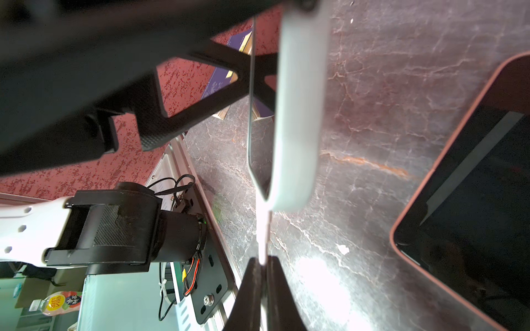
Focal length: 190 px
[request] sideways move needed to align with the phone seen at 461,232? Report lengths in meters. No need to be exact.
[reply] 0.13 right
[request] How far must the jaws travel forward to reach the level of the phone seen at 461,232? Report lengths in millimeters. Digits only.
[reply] 25
